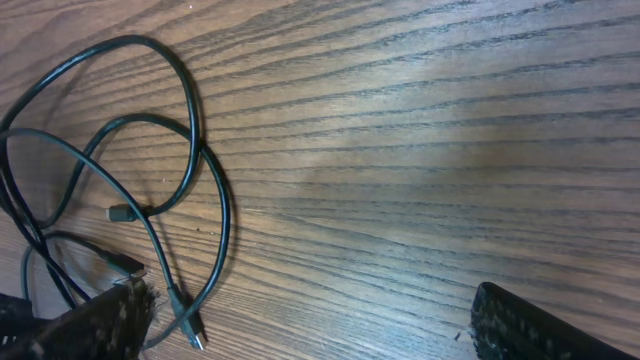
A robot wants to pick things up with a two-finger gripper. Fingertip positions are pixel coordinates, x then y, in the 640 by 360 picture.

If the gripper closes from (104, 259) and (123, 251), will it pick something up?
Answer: No

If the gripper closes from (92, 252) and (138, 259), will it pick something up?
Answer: No

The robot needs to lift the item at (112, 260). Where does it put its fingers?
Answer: [[114, 225], [114, 284]]

